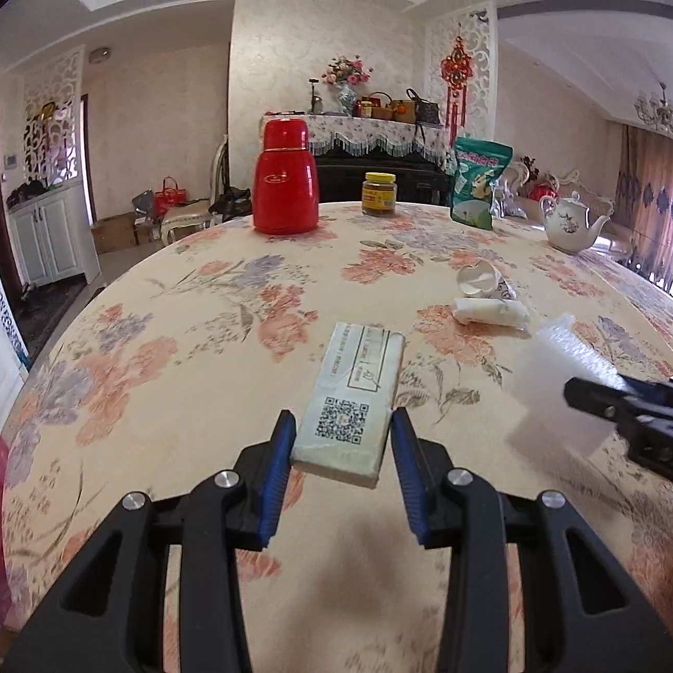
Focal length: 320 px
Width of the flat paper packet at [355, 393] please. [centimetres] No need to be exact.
The flat paper packet at [355, 393]: about 3 centimetres.
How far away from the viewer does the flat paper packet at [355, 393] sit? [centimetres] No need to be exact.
It's 12 centimetres away.
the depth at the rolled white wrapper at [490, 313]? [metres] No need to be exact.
0.32 metres, roughly.
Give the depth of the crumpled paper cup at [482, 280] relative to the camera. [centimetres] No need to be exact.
Approximately 36 centimetres.
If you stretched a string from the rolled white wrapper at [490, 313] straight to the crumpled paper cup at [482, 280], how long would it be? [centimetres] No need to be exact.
About 5 centimetres, straight-line.
